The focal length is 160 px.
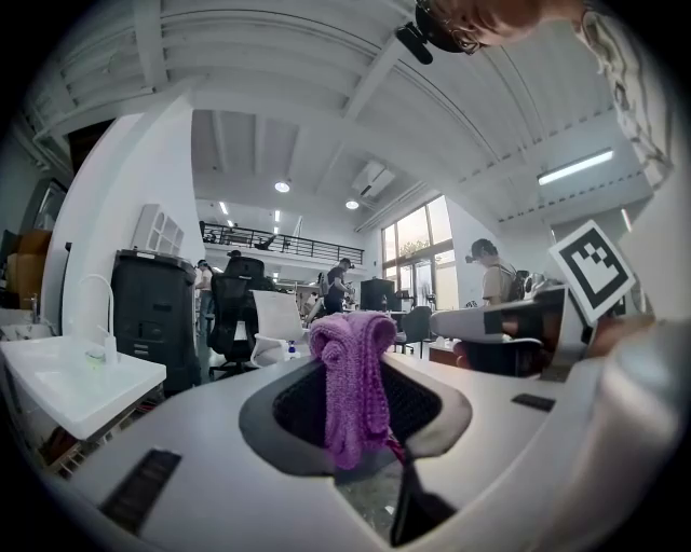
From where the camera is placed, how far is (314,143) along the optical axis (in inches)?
164.94

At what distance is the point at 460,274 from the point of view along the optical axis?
12.180 ft

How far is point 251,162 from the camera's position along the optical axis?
14.633ft

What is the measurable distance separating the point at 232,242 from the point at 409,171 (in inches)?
236.41

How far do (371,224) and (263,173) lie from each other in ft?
15.763

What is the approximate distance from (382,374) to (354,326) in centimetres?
3.1

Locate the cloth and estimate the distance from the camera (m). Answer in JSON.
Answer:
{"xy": [352, 377], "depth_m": 0.074}

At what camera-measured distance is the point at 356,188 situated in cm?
547.9

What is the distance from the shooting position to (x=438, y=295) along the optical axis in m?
4.446

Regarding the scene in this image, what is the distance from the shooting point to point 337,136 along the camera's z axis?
1286mm

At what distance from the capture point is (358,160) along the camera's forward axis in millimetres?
4774

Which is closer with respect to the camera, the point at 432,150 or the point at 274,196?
the point at 432,150

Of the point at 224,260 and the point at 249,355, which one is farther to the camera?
the point at 224,260

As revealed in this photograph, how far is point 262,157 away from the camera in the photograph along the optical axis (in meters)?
4.465

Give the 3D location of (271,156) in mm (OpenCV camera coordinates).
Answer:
(-2585, -4029, 4493)

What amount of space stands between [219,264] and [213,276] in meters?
5.092

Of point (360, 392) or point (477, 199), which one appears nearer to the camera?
point (360, 392)

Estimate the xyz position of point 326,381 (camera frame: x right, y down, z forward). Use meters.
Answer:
(-0.012, 0.057, 0.079)
